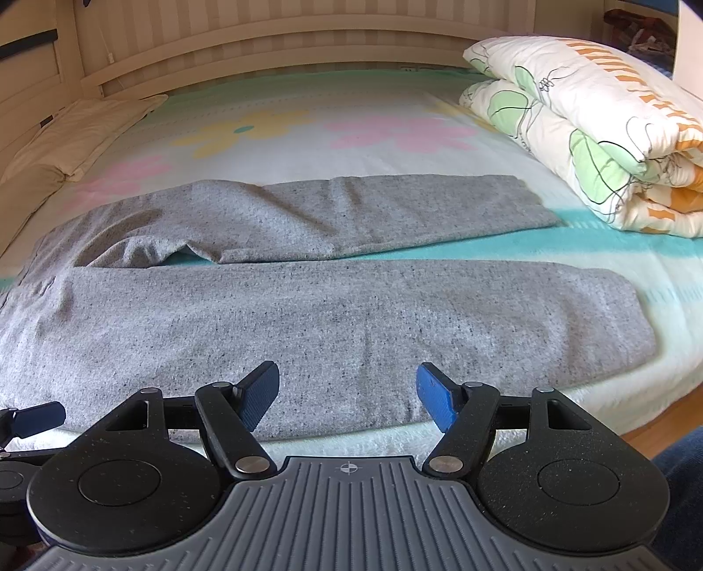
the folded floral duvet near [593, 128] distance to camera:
302 millimeters.
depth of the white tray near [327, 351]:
Not visible.
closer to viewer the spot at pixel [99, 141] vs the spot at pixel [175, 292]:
The spot at pixel [175, 292].
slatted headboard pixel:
[286, 48]
